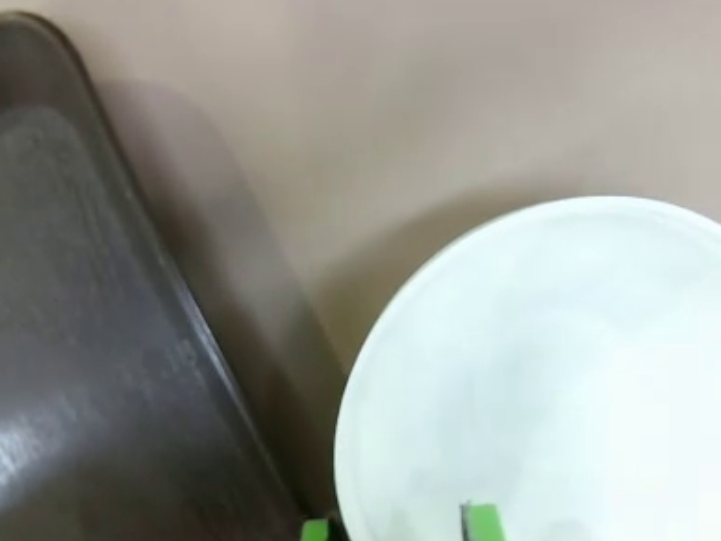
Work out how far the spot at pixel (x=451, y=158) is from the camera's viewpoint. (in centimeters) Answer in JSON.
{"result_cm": 17.2}

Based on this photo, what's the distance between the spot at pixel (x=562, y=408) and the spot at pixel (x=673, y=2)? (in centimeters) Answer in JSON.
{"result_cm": 11.5}

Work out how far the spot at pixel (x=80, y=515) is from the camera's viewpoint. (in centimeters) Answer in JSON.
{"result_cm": 19.0}

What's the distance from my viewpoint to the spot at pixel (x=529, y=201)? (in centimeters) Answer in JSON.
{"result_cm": 17.3}

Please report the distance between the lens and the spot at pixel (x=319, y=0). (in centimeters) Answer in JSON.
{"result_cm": 16.7}

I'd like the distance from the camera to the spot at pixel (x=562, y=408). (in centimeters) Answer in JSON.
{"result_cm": 16.7}

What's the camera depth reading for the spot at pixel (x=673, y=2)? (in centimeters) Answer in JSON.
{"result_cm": 16.2}

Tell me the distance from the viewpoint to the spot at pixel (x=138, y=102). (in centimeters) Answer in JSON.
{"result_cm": 17.4}

